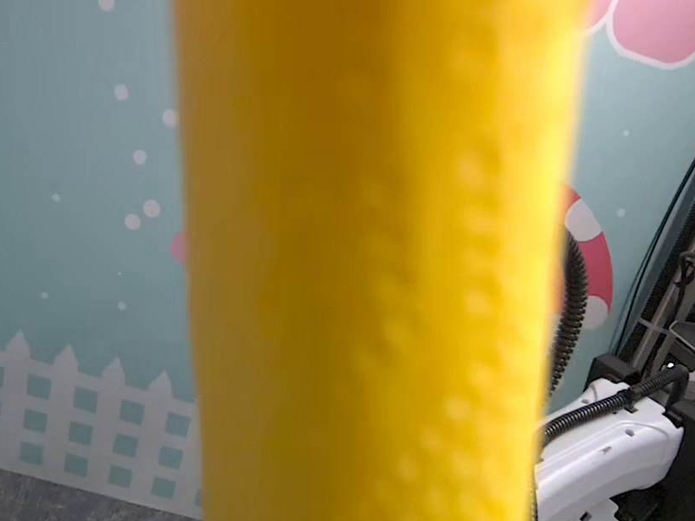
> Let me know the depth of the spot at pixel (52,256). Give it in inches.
25.0 inches
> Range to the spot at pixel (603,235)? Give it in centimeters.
67.6 centimeters
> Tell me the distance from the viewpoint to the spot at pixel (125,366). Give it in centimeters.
67.7 centimeters
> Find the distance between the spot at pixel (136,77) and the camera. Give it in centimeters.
58.7 centimeters
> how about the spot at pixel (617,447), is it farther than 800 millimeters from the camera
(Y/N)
N
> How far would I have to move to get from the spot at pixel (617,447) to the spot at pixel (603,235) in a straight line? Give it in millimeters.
319 millimeters
